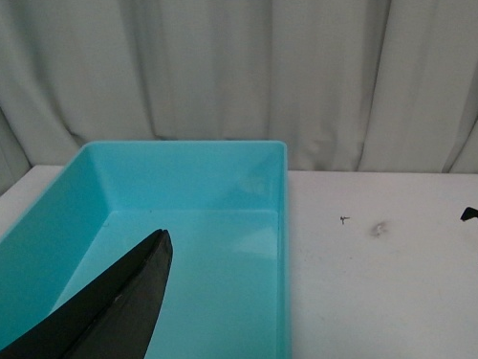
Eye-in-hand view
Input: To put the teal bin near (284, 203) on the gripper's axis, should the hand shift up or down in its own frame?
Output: down
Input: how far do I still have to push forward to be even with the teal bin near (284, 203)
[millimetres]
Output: 223 mm
